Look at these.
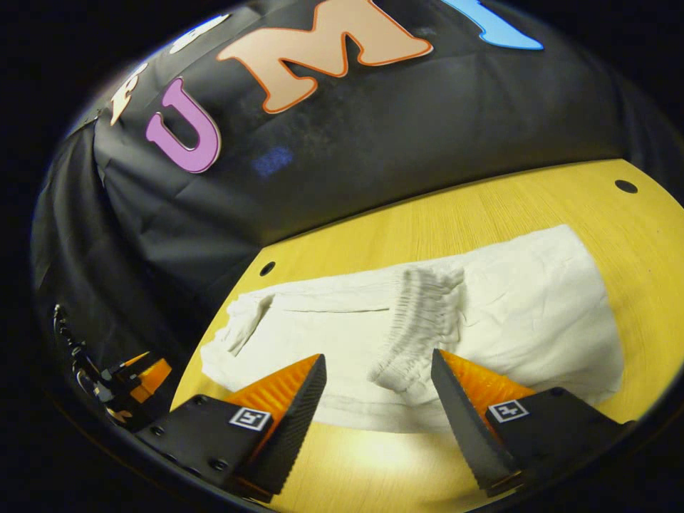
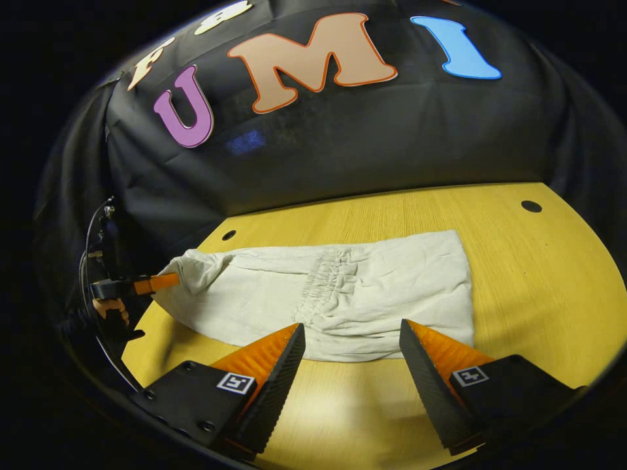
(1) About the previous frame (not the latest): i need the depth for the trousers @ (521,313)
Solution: Approx. 15 cm.
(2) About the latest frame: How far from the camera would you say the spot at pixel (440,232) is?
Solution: Approx. 29 cm.
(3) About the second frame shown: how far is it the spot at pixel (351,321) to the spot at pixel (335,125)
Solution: Approx. 50 cm.
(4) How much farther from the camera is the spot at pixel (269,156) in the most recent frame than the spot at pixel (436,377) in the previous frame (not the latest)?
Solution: 45 cm.
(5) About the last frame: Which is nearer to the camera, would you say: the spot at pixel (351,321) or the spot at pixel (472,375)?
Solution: The spot at pixel (472,375).
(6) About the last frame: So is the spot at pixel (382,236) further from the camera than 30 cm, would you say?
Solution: Yep.
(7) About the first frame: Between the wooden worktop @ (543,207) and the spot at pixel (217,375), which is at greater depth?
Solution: The spot at pixel (217,375).
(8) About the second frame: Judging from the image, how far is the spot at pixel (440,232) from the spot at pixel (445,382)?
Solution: Approx. 29 cm.
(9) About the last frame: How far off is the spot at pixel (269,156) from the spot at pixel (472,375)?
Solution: Approx. 65 cm.
